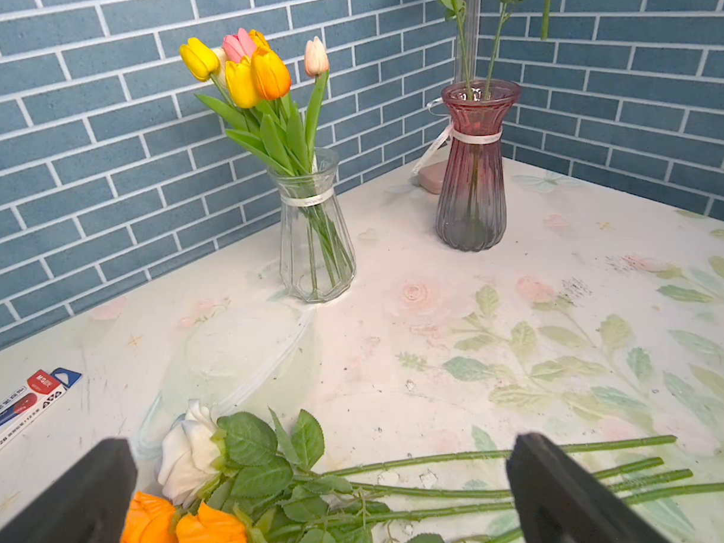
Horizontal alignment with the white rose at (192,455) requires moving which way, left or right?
Left
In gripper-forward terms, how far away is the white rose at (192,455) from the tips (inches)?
5.8 in
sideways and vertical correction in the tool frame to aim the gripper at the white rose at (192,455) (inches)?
Left by 4.1 in and down by 8.7 in
